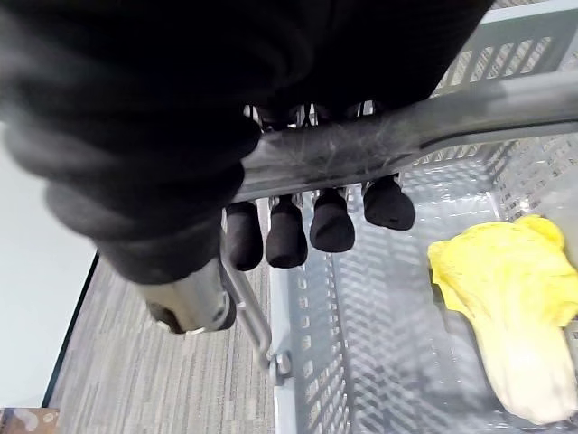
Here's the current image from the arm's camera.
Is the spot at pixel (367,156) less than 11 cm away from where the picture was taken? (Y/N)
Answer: Y
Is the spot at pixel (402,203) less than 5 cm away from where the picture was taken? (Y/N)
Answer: N
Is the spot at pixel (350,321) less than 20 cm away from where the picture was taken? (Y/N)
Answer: N
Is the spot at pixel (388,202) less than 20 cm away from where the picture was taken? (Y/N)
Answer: Y
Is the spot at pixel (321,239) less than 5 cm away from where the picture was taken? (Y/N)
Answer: N
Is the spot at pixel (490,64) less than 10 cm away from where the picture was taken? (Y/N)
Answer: N
